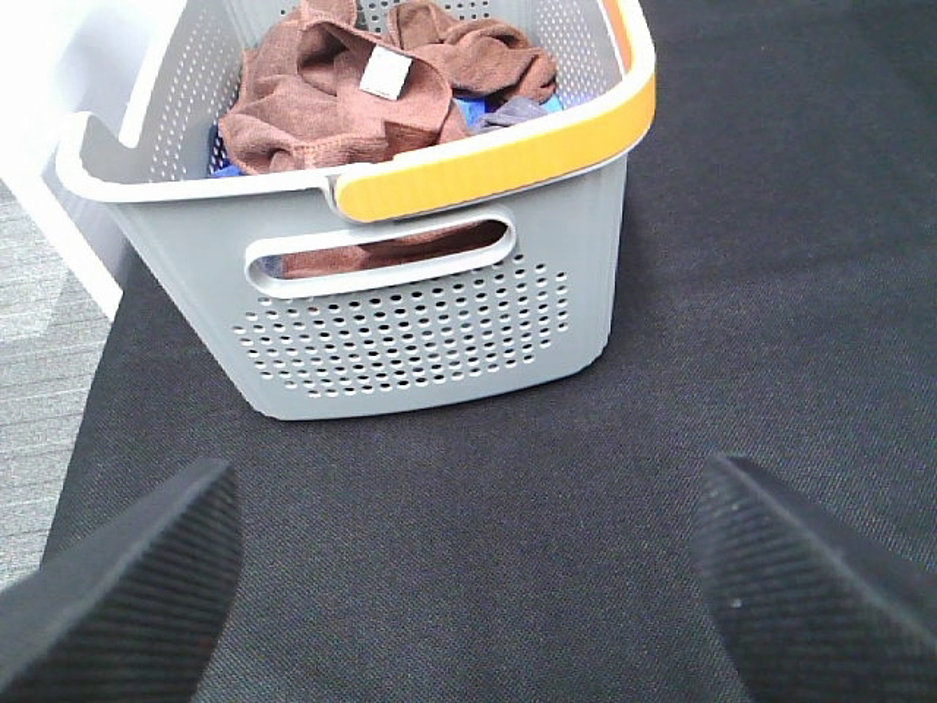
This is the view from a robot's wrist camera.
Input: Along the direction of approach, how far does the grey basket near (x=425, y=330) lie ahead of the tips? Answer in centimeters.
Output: Along the gripper's pointing direction, the grey basket near (x=425, y=330) lies ahead of the fingertips by 24.4 centimeters.
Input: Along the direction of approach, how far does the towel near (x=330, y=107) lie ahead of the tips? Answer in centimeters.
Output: Along the gripper's pointing direction, the towel near (x=330, y=107) lies ahead of the fingertips by 41.7 centimeters.
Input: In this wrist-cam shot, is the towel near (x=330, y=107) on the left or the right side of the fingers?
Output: Relative to the end effector, the towel near (x=330, y=107) falls on the left.
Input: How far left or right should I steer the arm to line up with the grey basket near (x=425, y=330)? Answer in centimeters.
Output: Seen from the wrist camera, the grey basket near (x=425, y=330) is offset from the fingertips by 1.7 centimeters left.
